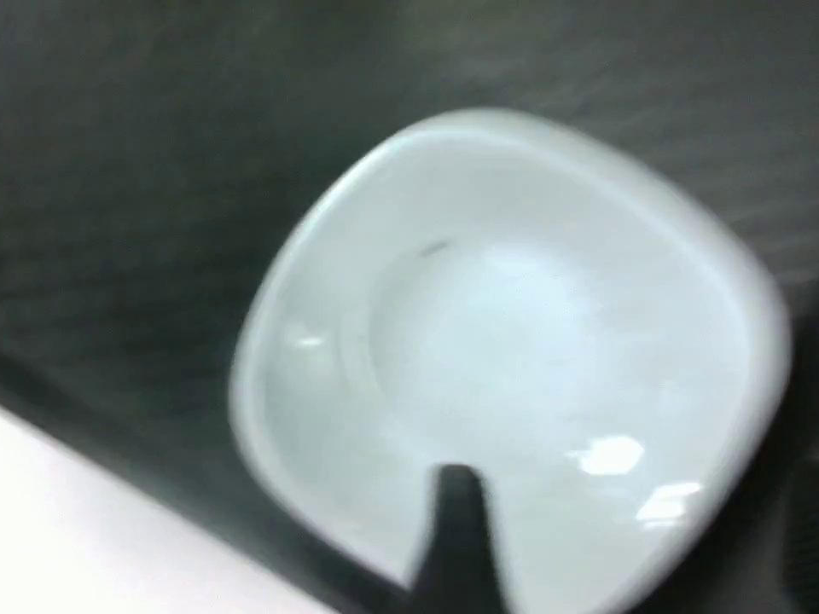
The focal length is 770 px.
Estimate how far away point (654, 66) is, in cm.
21.3
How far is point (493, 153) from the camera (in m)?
0.191
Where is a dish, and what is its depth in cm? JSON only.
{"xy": [507, 341], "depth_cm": 21.7}
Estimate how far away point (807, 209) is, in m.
0.219
